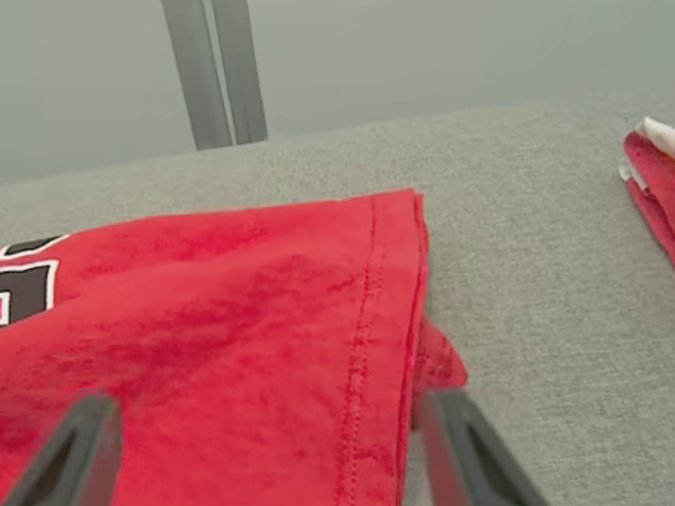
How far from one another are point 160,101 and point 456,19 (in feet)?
0.934

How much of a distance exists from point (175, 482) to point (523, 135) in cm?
28.4

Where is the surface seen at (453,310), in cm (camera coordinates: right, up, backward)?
(4.3, -2.2, -29.2)

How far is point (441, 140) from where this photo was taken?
0.432 meters

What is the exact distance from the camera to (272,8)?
2.358 feet

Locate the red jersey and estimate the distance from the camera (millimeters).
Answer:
(183, 344), 246 millimeters

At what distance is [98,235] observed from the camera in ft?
0.993

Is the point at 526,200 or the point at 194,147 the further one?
the point at 194,147

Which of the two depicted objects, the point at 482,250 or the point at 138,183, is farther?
the point at 138,183

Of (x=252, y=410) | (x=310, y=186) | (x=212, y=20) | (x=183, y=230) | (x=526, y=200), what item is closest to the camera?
(x=252, y=410)

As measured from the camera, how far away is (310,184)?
0.397m

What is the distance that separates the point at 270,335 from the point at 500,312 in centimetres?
9.2

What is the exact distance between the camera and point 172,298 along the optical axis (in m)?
0.252

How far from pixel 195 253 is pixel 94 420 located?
20.3 centimetres

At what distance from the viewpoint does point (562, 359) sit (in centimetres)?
26.6

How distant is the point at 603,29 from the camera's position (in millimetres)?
753

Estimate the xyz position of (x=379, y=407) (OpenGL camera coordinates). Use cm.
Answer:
(1.2, -4.4, -21.8)

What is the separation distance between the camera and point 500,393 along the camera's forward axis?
254 millimetres
